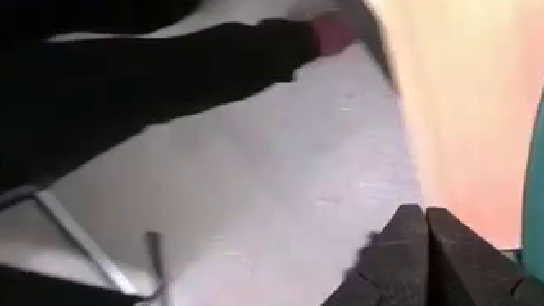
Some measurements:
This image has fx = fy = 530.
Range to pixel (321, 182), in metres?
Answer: 1.507 metres
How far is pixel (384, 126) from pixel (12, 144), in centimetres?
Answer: 90.7 centimetres
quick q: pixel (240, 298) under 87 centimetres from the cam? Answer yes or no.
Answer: no
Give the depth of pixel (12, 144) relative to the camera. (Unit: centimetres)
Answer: 65.7 centimetres
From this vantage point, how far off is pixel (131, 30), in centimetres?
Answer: 113.2 centimetres
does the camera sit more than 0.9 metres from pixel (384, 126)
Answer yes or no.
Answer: yes
